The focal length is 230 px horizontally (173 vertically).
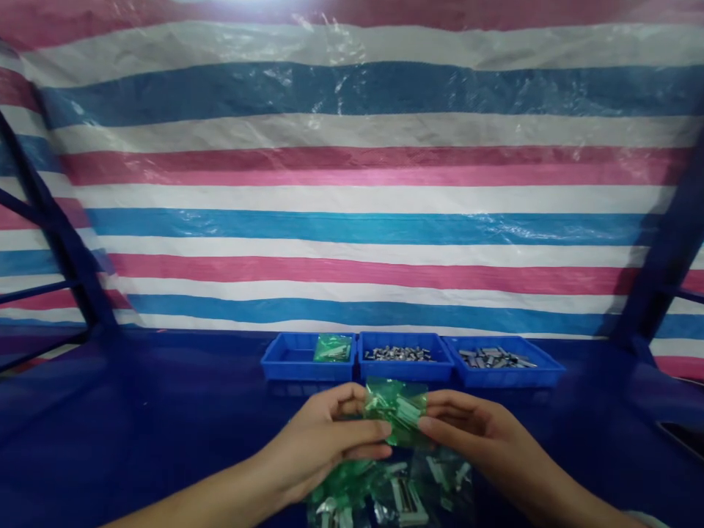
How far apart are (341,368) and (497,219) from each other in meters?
0.424

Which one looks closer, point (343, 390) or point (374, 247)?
point (343, 390)

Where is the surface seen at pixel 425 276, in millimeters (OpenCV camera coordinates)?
(150, 34, 478)

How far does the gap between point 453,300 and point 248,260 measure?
45.6cm

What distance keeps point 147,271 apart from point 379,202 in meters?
0.560

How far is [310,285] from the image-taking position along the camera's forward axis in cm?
52.3

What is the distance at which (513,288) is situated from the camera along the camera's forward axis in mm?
468

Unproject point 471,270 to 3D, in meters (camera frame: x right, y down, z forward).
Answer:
(0.230, 0.016, 0.453)

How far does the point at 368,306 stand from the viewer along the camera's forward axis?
0.524m

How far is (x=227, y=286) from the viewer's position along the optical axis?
53.7 cm

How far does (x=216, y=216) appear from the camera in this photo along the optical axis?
46.9 cm

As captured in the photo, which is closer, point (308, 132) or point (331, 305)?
point (308, 132)

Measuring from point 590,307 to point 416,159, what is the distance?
0.526 meters

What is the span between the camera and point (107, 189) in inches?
18.31

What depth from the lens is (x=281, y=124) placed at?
352 mm

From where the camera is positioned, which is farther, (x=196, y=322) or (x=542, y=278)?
(x=196, y=322)

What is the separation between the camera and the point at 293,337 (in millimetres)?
458

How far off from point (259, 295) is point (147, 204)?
0.334 meters

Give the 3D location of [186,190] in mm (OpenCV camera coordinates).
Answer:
(-319, -189, 449)

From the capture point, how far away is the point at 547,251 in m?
0.434

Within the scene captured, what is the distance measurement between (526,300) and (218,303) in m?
0.677

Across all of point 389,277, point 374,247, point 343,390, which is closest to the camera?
point 343,390

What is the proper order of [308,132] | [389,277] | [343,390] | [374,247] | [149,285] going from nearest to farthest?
1. [343,390]
2. [308,132]
3. [374,247]
4. [389,277]
5. [149,285]
